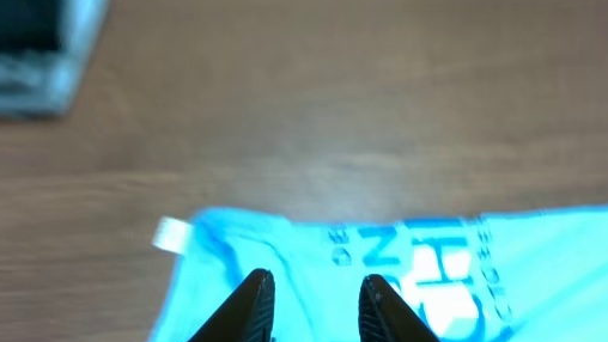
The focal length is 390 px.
Where the cloth near (561, 287) currently is, that's where the small white tag near (172, 230) should go; what's the move in the camera's left/right, up/down and forward/back directions? Give it in inches.

Right by 13.9 inches; down by 2.3 inches; forward by 0.8 inches

Is the 1.8 inches opening of the gripper too small for the small white tag?

No

